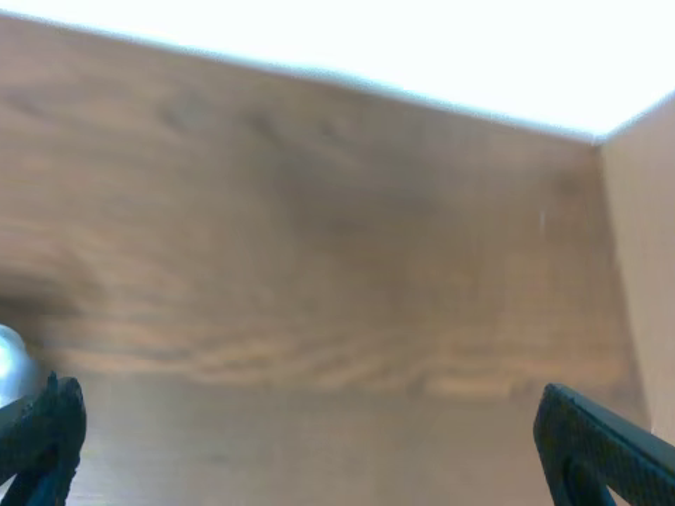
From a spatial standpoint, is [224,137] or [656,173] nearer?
[224,137]

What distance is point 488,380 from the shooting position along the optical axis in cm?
48.6

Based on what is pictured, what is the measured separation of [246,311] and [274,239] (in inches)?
3.08

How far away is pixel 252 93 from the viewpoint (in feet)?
1.643

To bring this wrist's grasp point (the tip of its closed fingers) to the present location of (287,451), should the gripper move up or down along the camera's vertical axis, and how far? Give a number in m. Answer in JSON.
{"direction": "down", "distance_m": 0.141}

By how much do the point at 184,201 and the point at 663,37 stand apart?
1.686 ft

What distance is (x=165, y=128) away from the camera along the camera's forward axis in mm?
456

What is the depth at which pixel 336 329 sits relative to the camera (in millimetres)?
449

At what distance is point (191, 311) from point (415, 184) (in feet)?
0.940

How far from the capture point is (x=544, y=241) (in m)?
0.570

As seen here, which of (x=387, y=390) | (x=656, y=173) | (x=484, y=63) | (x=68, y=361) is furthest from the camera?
(x=656, y=173)

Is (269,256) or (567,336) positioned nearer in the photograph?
(269,256)

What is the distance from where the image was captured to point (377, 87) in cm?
55.6

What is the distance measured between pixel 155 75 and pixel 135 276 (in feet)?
0.724

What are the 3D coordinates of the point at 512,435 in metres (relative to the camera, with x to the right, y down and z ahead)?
(0.178, 0.186, 0.476)

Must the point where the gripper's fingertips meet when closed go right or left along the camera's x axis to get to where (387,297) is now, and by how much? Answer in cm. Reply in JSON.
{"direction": "right", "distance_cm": 5.7}

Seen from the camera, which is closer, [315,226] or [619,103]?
[315,226]

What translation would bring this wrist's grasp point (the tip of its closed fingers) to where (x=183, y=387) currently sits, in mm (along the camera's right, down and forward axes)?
(-128, 82, 294)

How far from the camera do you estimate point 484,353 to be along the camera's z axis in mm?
495

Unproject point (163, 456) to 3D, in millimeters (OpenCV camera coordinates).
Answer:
(-144, 168, 368)

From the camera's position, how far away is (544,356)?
0.519m

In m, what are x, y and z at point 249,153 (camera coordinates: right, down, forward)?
(-0.093, -0.105, 0.478)

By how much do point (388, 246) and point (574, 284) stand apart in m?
0.243

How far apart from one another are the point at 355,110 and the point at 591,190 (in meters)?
0.337

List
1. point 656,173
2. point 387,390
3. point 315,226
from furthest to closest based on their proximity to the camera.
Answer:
point 656,173
point 315,226
point 387,390

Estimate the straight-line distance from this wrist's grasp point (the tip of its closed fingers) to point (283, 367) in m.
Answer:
0.337

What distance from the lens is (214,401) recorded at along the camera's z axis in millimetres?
393
